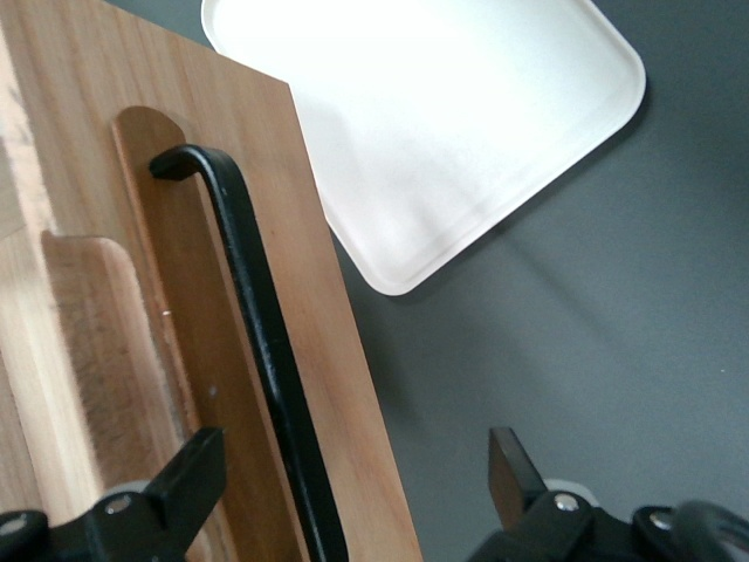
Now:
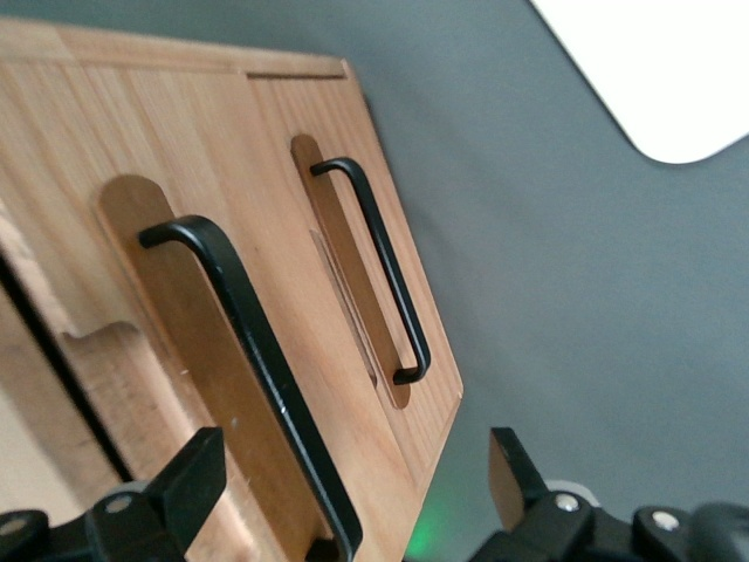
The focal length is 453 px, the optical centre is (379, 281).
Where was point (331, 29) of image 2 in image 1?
hidden
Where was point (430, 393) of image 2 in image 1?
hidden
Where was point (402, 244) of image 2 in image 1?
hidden
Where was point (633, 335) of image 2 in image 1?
[392, 440]
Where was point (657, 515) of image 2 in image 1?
on the gripper
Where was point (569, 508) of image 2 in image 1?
on the gripper
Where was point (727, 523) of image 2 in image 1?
on the gripper
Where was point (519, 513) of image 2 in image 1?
on the gripper
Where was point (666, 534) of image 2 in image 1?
on the gripper
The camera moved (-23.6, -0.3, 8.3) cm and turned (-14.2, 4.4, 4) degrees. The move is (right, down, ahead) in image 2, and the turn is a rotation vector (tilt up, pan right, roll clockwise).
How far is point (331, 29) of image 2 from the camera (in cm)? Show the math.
Match in image 1: hidden, so can't triangulate
Depth by eye: about 38.5 cm
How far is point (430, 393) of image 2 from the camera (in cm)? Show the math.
Match in image 1: hidden, so can't triangulate
Depth by eye: about 39.0 cm
